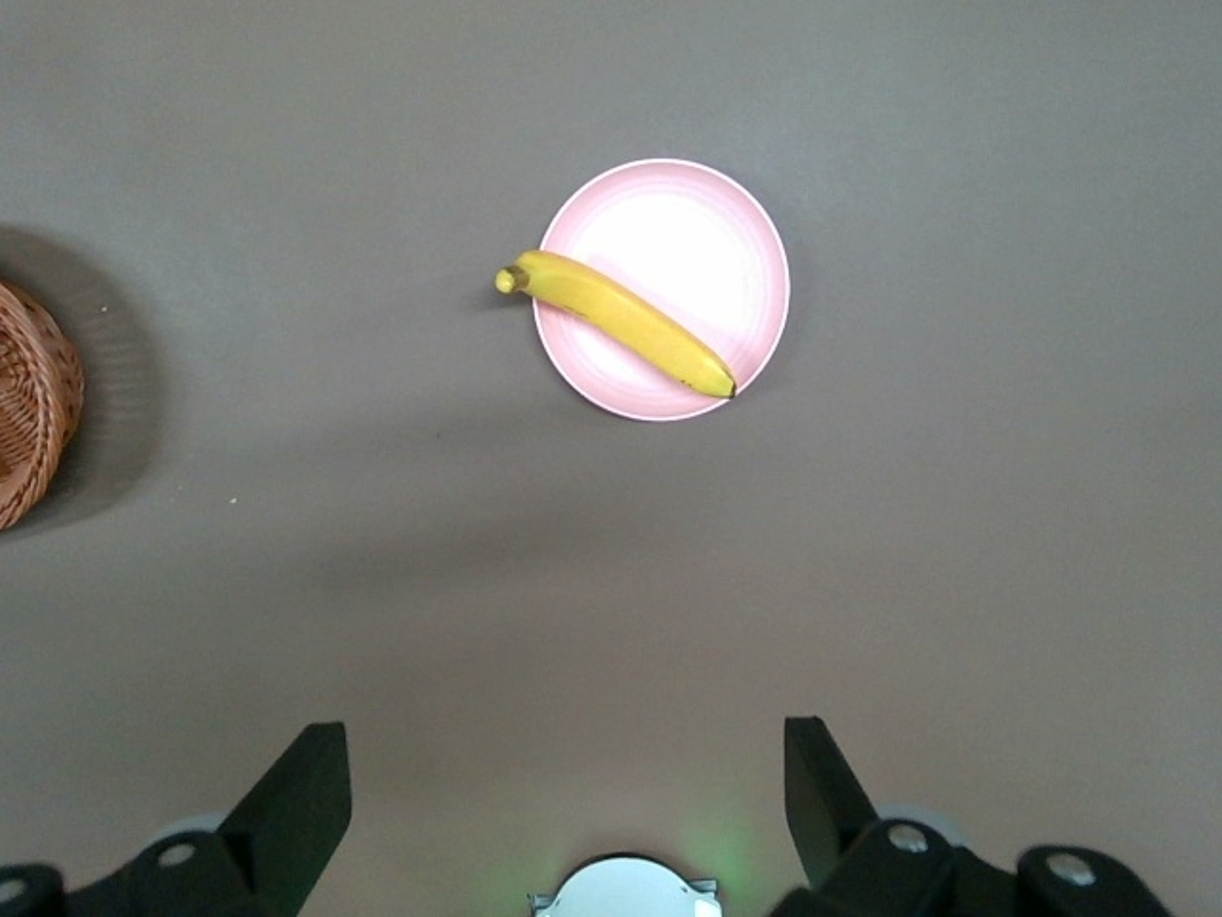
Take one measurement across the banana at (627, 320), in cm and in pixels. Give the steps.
True span ≈ 17.8 cm
Endpoints: (515, 264), (731, 373)
Apparent span = √((731 - 515)² + (373 - 264)²) = 242 px
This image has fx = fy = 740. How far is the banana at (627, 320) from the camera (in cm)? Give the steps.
Distance = focal length × true span / apparent span = 740 × 17.8 / 242 = 54.4 cm
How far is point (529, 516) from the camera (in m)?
0.635
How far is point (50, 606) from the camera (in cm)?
66.5
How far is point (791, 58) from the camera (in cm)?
54.4
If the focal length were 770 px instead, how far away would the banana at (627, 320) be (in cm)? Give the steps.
Distance = focal length × true span / apparent span = 770 × 17.8 / 242 = 56.6 cm
